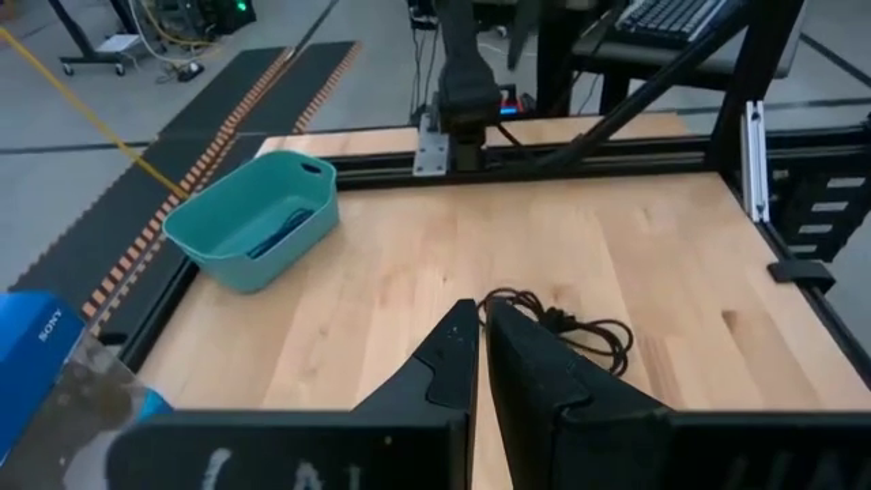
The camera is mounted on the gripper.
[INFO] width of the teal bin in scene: 212 mm
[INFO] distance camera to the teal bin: 601 mm
